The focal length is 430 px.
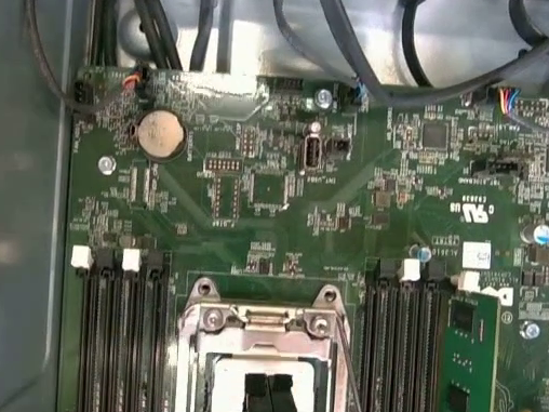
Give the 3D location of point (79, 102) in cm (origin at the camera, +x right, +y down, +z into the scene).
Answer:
(-8.3, -4.4, 17.8)

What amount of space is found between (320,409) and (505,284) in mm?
101

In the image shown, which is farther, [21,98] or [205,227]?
[205,227]

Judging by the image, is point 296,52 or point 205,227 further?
point 296,52

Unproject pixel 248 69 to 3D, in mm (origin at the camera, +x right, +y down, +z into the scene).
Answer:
(-13, -65, 209)

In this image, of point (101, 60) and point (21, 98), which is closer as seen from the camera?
point (21, 98)

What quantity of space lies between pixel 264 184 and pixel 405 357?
9.9cm

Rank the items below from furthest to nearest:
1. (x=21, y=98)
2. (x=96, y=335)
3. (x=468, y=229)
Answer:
(x=468, y=229) → (x=96, y=335) → (x=21, y=98)

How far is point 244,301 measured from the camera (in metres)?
0.187

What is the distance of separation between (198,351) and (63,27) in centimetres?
14.8

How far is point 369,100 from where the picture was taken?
19.9 cm

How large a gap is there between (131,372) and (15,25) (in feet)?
0.464

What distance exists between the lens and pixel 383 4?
216 mm

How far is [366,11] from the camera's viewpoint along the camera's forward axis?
215 mm

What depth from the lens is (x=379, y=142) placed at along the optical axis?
19.8 centimetres

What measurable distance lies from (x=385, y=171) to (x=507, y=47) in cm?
9.2

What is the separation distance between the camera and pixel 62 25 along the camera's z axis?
6.87 inches

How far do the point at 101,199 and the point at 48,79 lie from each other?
0.177ft

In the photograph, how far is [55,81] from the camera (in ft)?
0.515

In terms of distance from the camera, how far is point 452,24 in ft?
0.718

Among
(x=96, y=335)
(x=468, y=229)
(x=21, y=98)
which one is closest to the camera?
(x=21, y=98)

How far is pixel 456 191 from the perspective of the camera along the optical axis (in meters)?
0.200

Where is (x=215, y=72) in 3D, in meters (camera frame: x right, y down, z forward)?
(-0.029, -0.064, 0.208)
